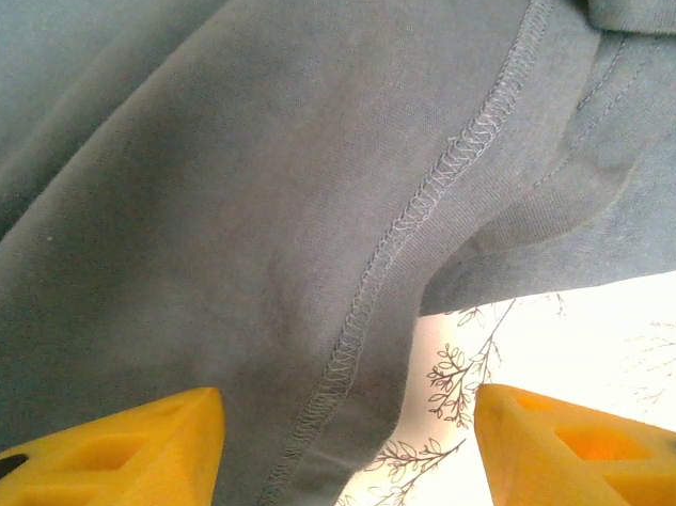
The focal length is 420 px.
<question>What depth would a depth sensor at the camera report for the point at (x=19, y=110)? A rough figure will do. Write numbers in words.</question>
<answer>One hundred thirty-four millimetres.</answer>
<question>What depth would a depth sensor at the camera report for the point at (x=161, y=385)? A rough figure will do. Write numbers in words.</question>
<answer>One hundred nine millimetres.</answer>
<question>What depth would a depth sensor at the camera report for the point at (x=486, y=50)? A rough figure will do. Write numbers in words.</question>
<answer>One hundred three millimetres.</answer>
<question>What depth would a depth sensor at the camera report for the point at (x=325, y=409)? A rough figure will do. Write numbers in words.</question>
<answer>One hundred eight millimetres.</answer>
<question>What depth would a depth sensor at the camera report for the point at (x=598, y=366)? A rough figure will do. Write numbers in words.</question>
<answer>One hundred twenty millimetres.</answer>
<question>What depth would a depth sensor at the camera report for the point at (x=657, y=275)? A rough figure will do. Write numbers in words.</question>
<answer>One hundred twenty-one millimetres.</answer>
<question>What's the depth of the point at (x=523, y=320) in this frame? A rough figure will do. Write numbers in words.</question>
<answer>One hundred twenty-two millimetres.</answer>
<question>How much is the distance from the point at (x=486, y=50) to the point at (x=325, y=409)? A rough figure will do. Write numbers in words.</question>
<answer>One hundred millimetres.</answer>
